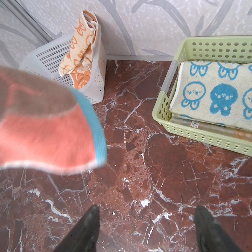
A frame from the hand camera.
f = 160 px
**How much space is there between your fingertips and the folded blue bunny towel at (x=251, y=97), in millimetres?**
303

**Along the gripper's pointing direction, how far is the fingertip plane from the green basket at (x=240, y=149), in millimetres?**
174

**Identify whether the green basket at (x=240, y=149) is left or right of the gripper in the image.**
right

